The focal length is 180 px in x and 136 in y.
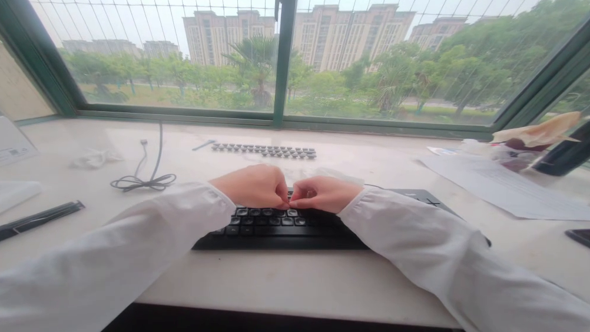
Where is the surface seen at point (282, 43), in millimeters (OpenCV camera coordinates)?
(-42, -524, 595)

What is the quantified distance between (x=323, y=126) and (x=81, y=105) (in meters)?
1.088

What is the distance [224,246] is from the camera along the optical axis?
0.738 ft

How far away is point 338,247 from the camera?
0.807 feet

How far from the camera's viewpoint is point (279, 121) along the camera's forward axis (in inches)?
30.05

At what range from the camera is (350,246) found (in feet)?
0.820

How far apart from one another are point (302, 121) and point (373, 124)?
0.316m

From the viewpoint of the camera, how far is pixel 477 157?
63.3 centimetres

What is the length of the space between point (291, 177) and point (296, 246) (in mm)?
205

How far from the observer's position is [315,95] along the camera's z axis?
19.499 ft

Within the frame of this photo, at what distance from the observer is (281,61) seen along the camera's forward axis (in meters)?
0.620

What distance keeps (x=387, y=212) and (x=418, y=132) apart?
81.5 cm

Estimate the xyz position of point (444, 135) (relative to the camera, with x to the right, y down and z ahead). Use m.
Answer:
(0.630, -0.175, 0.859)

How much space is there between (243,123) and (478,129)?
3.285 feet

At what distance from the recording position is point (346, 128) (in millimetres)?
841

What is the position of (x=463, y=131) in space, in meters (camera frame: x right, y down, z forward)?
(0.698, -0.190, 0.854)

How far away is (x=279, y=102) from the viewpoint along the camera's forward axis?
0.686 meters
